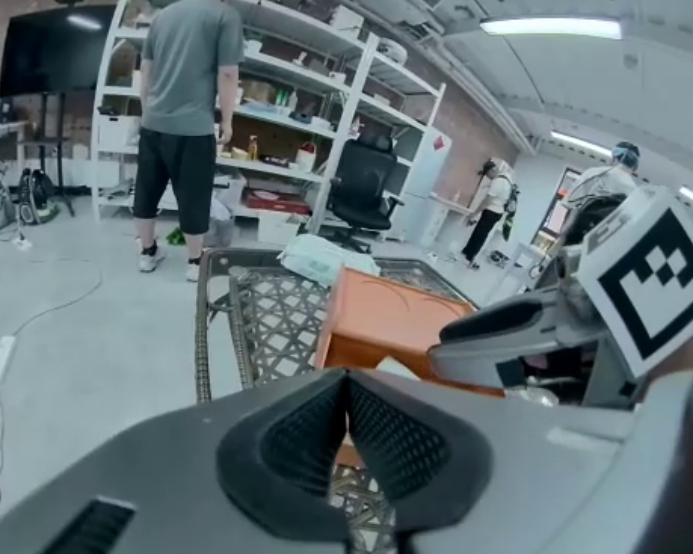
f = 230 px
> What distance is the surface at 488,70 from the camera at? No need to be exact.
7 ft
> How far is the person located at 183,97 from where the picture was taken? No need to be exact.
2 ft
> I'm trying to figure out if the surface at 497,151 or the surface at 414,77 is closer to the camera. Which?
the surface at 414,77
